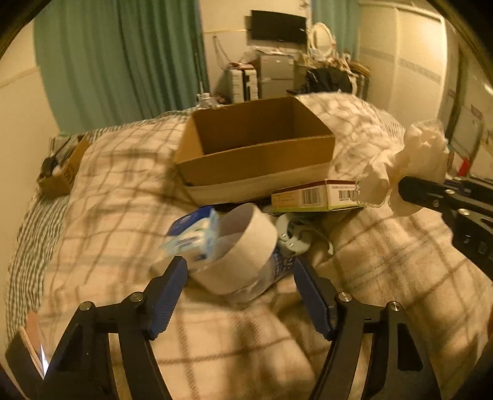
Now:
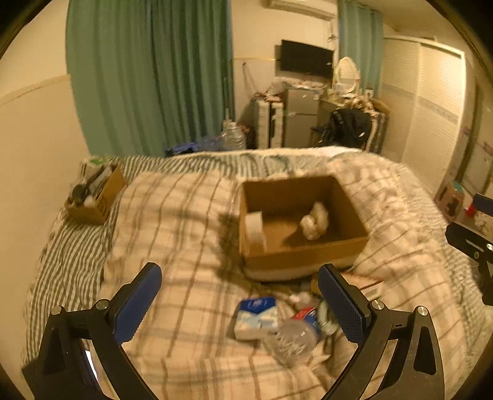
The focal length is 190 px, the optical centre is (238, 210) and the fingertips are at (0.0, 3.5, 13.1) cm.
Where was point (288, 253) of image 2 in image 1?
[231, 152]
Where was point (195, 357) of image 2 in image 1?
[109, 282]
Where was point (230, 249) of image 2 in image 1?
[177, 176]
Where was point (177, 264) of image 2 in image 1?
[116, 192]
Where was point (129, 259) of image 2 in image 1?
[78, 201]
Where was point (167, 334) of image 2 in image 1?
[89, 260]
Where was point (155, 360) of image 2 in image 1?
[71, 289]
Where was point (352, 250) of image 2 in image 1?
[317, 155]
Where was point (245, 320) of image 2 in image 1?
[169, 240]
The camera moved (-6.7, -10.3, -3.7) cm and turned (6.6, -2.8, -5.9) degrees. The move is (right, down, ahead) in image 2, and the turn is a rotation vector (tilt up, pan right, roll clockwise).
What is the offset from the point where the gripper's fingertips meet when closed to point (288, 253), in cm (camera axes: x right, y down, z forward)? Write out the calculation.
Match in image 1: (231, 152)
Lens distortion: small
With the camera's turn undone = (231, 152) rotated by (-6.6, 2.8, 5.9) degrees = (245, 175)
Disparity in y = 175 - 253 = -78 px
Pixels from centre = 175 - 210 = -35 px
Depth = (focal length · move down - pixels from centre · move ahead) / disparity = (190 · (-10.3) - (-35) · (-3.7)) / (-78) = (-1957 - 129.5) / (-78) = -2086.5 / (-78) = 26.8 cm
Right of the camera ≈ 7.3 cm
Down from the camera ≈ 6.3 cm
Offset = (right, down, depth) - fingertips = (7.3, 6.3, 26.8) - (0.0, 3.5, 13.1) = (7.3, 2.8, 13.7) cm
Between the fingers? no
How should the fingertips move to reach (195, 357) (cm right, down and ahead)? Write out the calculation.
Match in image 1: (109, 282)
Lens distortion: too large to triangulate
Depth by eye ≈ 16.8 cm
Right of the camera ≈ -5.0 cm
Down from the camera ≈ 17.2 cm
Offset = (right, down, depth) - fingertips = (-5.0, 17.2, 16.8) - (0.0, 3.5, 13.1) = (-5.0, 13.7, 3.7) cm
Between the fingers? no
